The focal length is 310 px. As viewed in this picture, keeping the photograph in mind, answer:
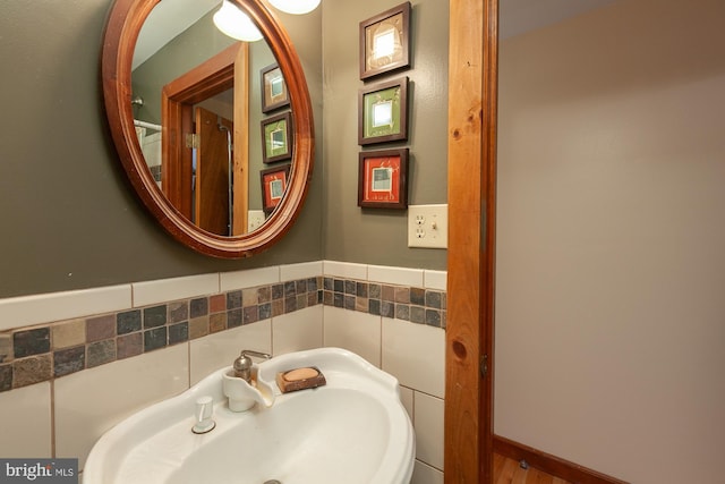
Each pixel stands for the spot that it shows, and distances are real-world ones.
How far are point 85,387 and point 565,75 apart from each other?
83.8 inches

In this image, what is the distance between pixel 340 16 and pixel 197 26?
1.49ft

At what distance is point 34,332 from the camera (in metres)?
0.49

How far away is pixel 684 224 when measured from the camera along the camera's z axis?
50.9 inches

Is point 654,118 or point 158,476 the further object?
point 654,118

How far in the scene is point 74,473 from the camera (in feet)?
1.70

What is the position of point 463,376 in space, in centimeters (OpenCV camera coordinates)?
(25, 33, 75)

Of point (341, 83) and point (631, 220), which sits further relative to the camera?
point (631, 220)

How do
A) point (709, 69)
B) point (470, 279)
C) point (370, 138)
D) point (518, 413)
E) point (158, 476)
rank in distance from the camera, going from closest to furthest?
1. point (158, 476)
2. point (470, 279)
3. point (370, 138)
4. point (709, 69)
5. point (518, 413)

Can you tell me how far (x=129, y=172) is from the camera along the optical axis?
1.89 feet

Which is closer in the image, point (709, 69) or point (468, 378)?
point (468, 378)

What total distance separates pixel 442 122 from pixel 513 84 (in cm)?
123

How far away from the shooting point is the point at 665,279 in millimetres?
1327

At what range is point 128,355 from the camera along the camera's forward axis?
1.94ft

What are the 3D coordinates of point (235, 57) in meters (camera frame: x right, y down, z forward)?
(-0.33, -0.48, 0.80)

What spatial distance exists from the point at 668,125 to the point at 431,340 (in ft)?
4.81

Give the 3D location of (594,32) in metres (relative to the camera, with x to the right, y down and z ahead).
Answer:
(1.12, -1.01, 1.48)

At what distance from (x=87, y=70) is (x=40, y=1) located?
10 centimetres

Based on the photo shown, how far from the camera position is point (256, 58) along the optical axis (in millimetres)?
839

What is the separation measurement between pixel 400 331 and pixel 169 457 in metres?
0.57

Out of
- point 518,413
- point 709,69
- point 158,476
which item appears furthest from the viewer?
point 518,413

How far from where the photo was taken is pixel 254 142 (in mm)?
862

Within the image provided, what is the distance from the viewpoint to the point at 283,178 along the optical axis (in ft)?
3.00
